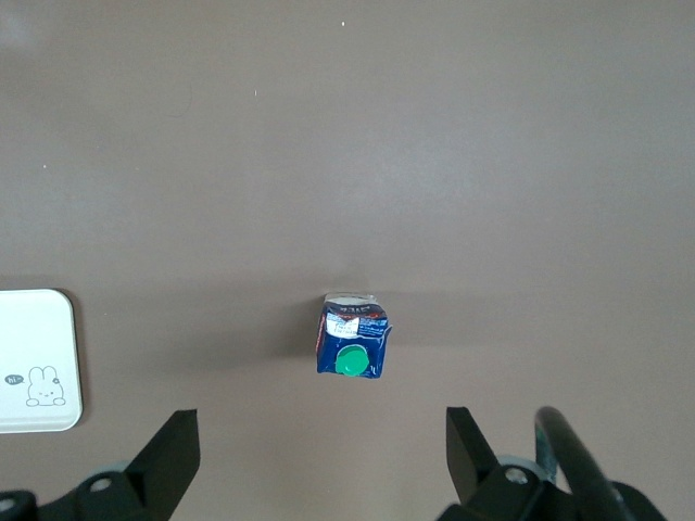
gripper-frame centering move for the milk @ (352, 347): Right 0.016 m; down 0.057 m.
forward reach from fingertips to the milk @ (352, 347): 0.258 m.
